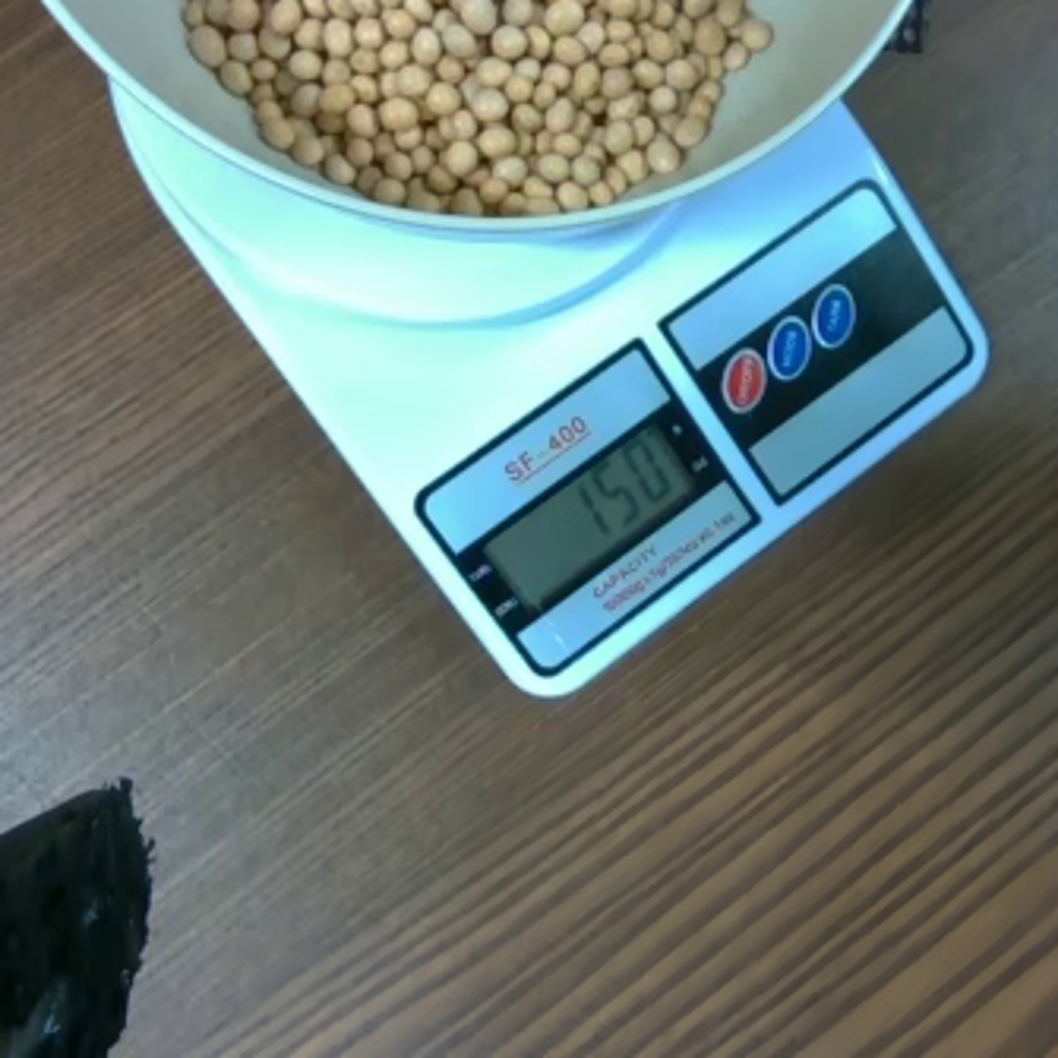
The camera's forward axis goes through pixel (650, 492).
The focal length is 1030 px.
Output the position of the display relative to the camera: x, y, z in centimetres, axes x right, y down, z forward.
(-0.3, -0.1, 25.3)
